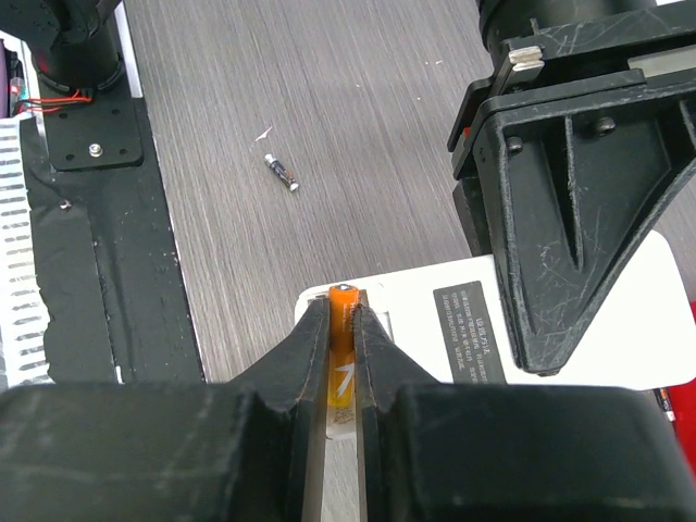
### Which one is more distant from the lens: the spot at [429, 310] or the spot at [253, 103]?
Of the spot at [429, 310] and the spot at [253, 103], the more remote from the camera is the spot at [253, 103].

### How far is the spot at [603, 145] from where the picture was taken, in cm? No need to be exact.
The camera is separated from the spot at [603, 145] by 14 centimeters.

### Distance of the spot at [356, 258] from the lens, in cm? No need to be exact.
The spot at [356, 258] is at a depth of 40 centimeters.

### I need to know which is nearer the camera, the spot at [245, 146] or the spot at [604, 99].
The spot at [245, 146] and the spot at [604, 99] differ in depth, and the closer of them is the spot at [604, 99].

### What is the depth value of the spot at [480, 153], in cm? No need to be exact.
The spot at [480, 153] has a depth from the camera of 14 centimeters.

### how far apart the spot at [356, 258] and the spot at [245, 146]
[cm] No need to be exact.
distance from the spot at [356, 258] to the spot at [245, 146] is roughly 15 centimeters

